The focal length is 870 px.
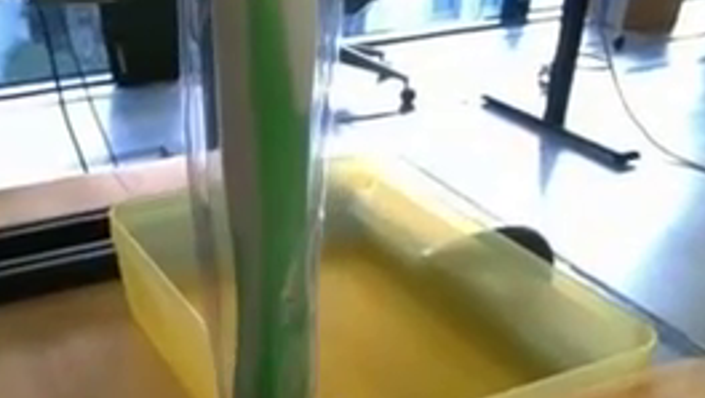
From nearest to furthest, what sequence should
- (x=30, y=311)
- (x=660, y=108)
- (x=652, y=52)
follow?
(x=30, y=311), (x=660, y=108), (x=652, y=52)

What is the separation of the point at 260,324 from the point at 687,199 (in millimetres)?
3025

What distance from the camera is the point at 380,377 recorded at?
47.8 cm

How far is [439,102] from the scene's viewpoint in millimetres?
3719

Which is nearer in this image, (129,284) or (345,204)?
(129,284)

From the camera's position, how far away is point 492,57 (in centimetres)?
429.7

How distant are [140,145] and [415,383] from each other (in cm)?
266.5

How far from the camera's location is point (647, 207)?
2.878 metres

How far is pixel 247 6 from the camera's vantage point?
76 millimetres

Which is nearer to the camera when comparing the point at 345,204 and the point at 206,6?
the point at 206,6

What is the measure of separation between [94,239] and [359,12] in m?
3.482

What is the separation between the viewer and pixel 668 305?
232.0 cm

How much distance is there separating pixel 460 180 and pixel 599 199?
0.427 meters

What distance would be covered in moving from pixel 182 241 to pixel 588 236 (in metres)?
2.257

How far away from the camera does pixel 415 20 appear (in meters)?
4.444

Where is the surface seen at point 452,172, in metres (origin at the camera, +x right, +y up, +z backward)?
(0.323, 0.083, -3.081)

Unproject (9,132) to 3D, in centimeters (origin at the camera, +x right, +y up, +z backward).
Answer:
(-125.7, 25.4, -305.6)

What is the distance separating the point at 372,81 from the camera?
3.902 meters

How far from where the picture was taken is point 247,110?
7.9cm

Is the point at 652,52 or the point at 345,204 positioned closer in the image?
the point at 345,204

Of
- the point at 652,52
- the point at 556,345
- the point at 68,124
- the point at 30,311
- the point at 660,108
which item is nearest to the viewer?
the point at 556,345

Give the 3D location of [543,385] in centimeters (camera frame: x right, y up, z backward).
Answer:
(7.8, -7.9, -37.6)

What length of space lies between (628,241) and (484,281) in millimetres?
2234
